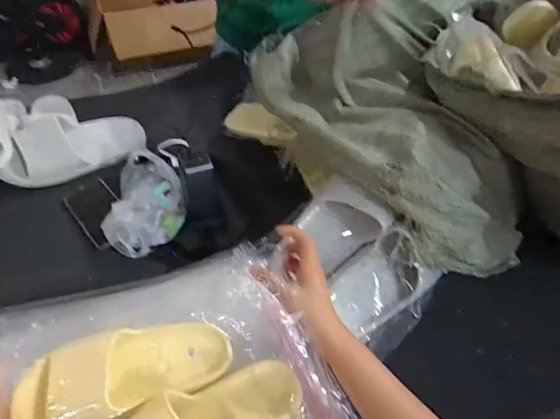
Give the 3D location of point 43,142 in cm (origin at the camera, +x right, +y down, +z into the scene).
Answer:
(-44.4, -12.6, 71.3)

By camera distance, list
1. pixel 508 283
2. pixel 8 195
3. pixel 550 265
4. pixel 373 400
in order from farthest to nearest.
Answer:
pixel 508 283 → pixel 550 265 → pixel 8 195 → pixel 373 400

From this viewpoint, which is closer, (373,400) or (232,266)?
(373,400)

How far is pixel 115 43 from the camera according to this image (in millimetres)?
2387

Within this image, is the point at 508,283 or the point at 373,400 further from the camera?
the point at 508,283

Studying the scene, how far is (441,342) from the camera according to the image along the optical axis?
1187mm

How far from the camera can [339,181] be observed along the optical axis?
59.5cm

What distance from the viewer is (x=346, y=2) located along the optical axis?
0.681 metres

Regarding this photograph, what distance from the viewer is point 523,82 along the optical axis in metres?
0.515

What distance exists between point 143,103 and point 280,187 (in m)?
0.575

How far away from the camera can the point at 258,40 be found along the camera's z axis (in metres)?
0.972

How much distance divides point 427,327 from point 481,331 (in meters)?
0.152

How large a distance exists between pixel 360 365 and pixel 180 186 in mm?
423

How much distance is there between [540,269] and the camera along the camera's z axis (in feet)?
2.778

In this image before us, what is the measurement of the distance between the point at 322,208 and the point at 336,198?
0.081ft

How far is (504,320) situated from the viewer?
3.327 feet

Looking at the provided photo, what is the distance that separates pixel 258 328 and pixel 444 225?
29.4 cm

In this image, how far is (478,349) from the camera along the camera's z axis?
1095 mm

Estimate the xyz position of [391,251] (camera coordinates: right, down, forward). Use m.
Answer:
(0.156, 0.059, 0.569)

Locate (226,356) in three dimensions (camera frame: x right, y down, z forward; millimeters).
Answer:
(-69, 187, 504)

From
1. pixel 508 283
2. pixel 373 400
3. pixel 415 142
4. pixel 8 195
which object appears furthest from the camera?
pixel 508 283

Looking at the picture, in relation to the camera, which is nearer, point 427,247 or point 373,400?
point 373,400

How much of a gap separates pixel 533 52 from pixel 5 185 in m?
0.981
